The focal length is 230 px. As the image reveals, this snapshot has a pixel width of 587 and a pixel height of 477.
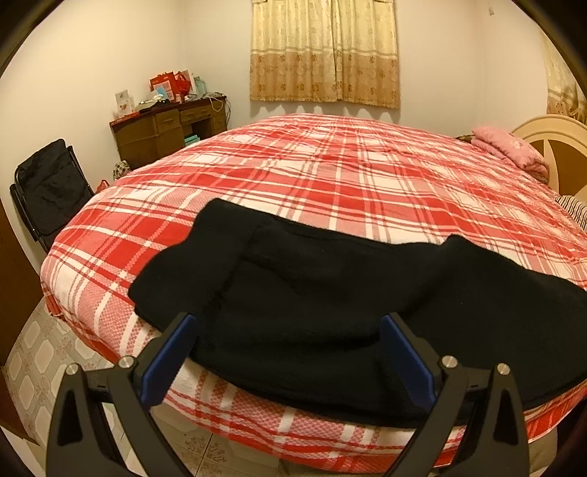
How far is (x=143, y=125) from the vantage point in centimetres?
130.9

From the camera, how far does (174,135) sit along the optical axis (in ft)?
5.03

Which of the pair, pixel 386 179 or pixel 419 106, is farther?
pixel 419 106

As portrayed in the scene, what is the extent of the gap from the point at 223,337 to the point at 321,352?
0.06m

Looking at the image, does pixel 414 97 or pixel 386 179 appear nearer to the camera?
pixel 386 179

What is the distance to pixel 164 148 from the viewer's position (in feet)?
4.84

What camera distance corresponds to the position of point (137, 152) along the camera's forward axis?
1.46m

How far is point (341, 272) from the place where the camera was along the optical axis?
0.544ft

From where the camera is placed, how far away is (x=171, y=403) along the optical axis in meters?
0.12

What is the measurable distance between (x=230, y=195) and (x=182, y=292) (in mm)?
161

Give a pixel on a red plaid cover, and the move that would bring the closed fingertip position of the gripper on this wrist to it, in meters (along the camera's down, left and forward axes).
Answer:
[330, 173], offset (-0.162, -0.073, 0.220)

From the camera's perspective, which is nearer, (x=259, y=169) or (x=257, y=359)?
(x=257, y=359)

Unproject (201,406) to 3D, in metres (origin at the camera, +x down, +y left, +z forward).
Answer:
(0.104, 0.057, 0.116)

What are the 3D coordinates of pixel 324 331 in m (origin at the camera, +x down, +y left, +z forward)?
(0.051, -0.024, 0.133)

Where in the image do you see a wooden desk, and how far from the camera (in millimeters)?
(165, 128), 1417 millimeters

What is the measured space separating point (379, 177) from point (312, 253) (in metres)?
0.25

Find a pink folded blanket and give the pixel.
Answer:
(510, 150)

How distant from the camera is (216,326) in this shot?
5.07 inches

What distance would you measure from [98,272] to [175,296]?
0.11 meters

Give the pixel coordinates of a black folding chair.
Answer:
(51, 187)

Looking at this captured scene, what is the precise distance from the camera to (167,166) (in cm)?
36.6
